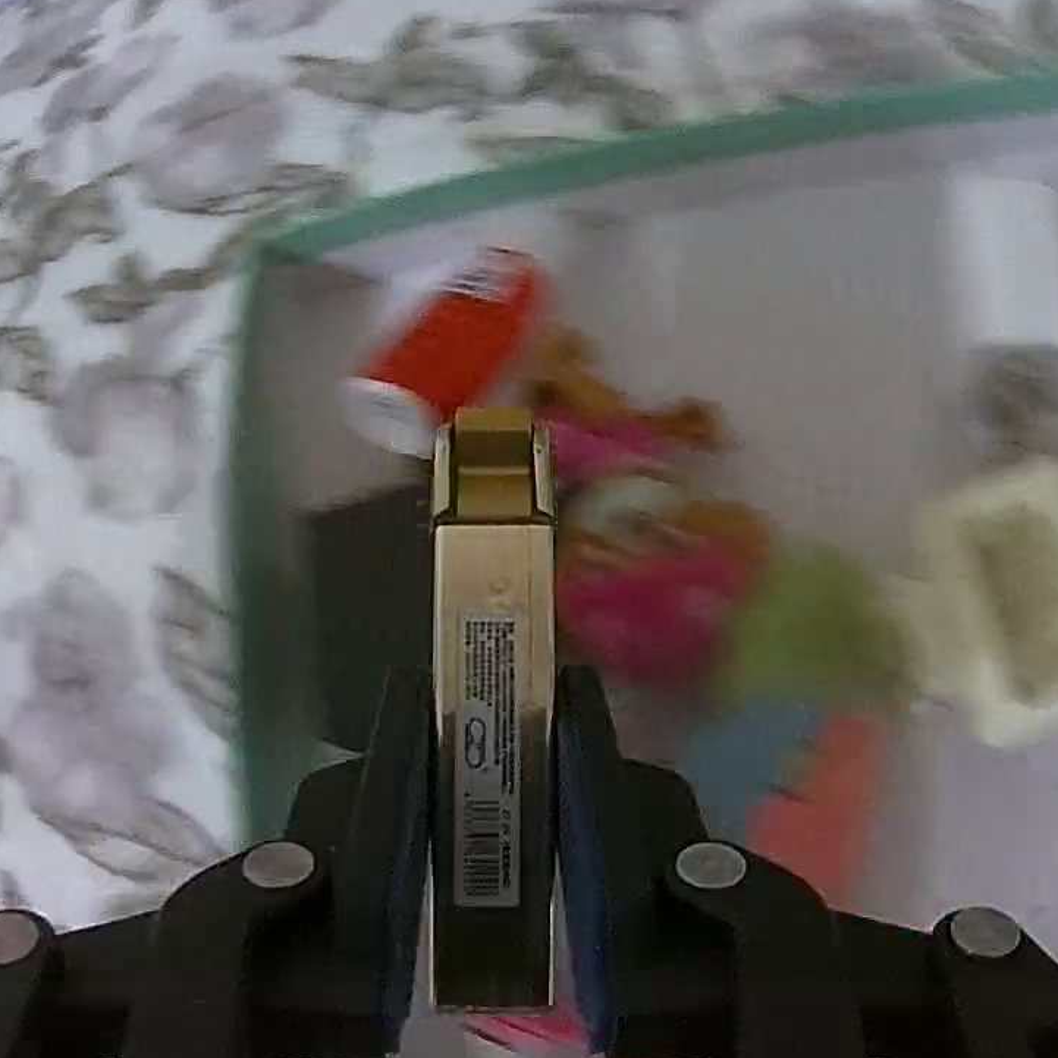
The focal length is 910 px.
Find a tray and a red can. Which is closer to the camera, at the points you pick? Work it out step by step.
Tray: pixel (753, 264), depth ≈ 22.1 cm
Red can: pixel (443, 357), depth ≈ 19.2 cm
Compare the depths: 19.2 < 22.1
Closer to the camera: red can
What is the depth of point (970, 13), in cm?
24.0
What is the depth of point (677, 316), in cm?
22.1
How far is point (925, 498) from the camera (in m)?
0.189
